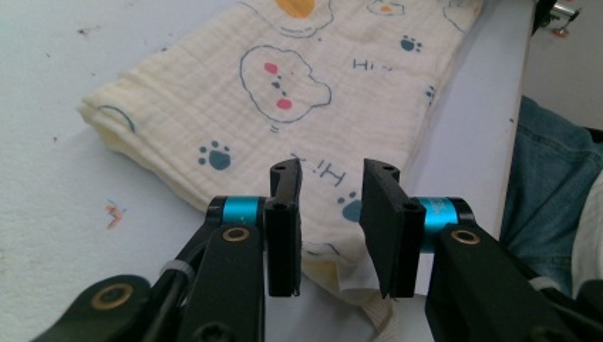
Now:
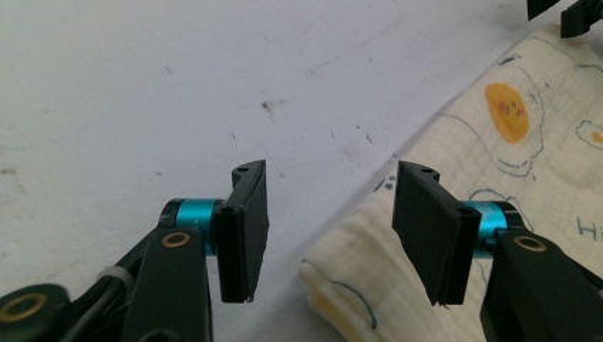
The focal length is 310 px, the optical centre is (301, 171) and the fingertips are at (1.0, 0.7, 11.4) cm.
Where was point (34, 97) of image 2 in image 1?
out of view
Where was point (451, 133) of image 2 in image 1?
[230, 11]
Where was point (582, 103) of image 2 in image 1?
out of view
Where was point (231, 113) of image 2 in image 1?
[47, 40]
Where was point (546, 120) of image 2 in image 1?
[336, 1]
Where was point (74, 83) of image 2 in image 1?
out of view
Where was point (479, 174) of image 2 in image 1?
[256, 36]
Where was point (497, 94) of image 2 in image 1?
out of view
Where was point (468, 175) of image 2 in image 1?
[243, 37]
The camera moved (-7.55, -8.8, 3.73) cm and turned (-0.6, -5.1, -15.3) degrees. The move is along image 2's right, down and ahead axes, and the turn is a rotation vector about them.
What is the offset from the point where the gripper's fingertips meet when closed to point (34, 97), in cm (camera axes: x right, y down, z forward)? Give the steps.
In image 1: out of view, so can't triangulate
Depth ≈ 14.6 cm
Right of the camera = (x - centre x) × depth / focal length = (34 - 301) × 14.6 / 310 = -12.6 cm
Down from the camera = (y - centre y) × depth / focal length = (97 - 171) × 14.6 / 310 = -3.5 cm
Offset = (right, down, depth) - fingertips = (-12.6, -3.5, 14.6) - (1.0, 0.7, 11.4) = (-13.6, -4.2, 3.2) cm
If I closed now, would that point be between the fingertips? no
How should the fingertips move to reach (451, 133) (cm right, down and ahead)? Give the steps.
In image 1: (230, 11)
Lens distortion: small
Corrected for the turn = (230, 11) rotated by (0.6, 5.1, 15.3) degrees = (303, -1)
Parallax in x = 303 - 451 = -148 px
Pixels from centre = 303 - 301 = 2 px
Depth = (focal length × move right - pixels from centre × move ahead) / parallax = (310 × (-7.55) - 2 × 3.73) / (-148) = (-2340.5 - 7.46) / (-148) = -2347.96 / (-148) = 15.9 cm
Right of the camera = (x - centre x) × depth / focal length = (451 - 301) × 15.9 / 310 = 7.7 cm
Down from the camera = (y - centre y) × depth / focal length = (133 - 171) × 15.9 / 310 = -1.9 cm
Offset = (right, down, depth) - fingertips = (7.7, -1.9, 15.9) - (1.0, 0.7, 11.4) = (6.7, -2.6, 4.5) cm
If I closed now, would that point be between the fingertips? no
